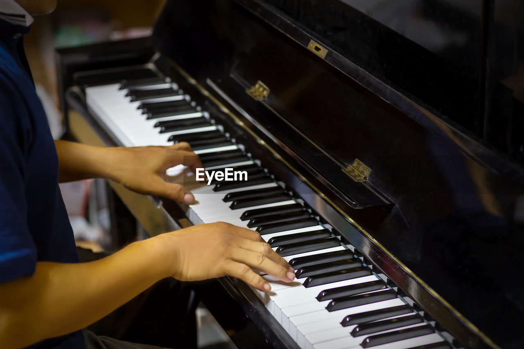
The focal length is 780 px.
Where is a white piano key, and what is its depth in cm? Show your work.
Position in the image: (318, 289)
Opposite edges: (270, 296), (377, 278)
Apparent size = sqrt((377 - 270)^2 + (296 - 278)^2) = 109 px
True size: about 13.6 cm
Depth = focal length * true size / apparent size = 780 * 13.6 / 109 = 97.3 cm
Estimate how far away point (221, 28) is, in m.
1.42
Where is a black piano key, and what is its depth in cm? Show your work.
Position in the image: (396, 336)
Opposite edges: (360, 343), (432, 328)
Apparent size = sqrt((432 - 360)^2 + (343 - 328)^2) = 74 px
True size: about 8.7 cm
Depth = focal length * true size / apparent size = 780 * 8.7 / 74 = 91.7 cm
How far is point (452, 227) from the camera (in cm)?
95.1
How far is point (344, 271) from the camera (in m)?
1.01
